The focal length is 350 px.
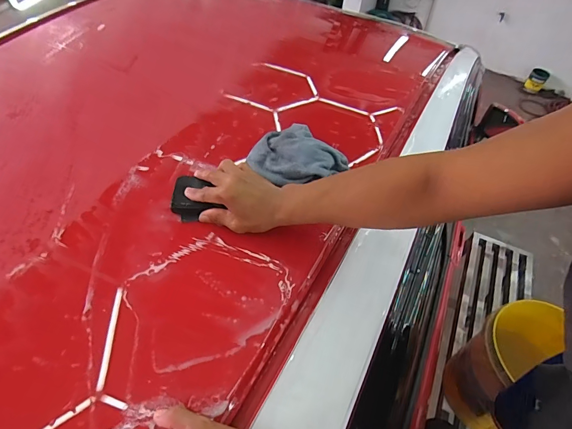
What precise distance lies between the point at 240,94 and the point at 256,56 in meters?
0.167

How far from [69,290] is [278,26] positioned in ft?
3.864

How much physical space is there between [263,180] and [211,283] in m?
0.166

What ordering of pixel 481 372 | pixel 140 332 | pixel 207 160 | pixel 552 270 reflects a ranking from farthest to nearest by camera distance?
pixel 552 270
pixel 481 372
pixel 207 160
pixel 140 332

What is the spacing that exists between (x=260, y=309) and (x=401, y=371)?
0.855 m

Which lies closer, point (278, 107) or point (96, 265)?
point (96, 265)

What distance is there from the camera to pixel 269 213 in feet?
1.612

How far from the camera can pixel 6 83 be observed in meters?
0.723

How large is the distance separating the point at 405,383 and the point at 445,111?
138.5cm

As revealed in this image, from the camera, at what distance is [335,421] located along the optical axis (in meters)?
0.423

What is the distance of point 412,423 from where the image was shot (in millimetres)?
1048

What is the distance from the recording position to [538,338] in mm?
1026

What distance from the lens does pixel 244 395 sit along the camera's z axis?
423 mm

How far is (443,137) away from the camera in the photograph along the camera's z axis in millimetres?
1934

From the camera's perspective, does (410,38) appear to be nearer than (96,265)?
No

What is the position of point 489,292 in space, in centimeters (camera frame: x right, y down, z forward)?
(77.7, 29.7, 134.7)

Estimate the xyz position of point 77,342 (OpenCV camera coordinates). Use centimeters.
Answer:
(-25.2, 15.4, 42.9)

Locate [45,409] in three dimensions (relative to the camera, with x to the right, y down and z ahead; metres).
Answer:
(-0.265, 0.214, 0.391)

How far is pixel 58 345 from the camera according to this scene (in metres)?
0.427

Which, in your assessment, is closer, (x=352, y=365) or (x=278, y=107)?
(x=352, y=365)

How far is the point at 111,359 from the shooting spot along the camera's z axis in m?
0.423

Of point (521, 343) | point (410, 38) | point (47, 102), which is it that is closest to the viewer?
point (47, 102)

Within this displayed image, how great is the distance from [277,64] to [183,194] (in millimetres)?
1022
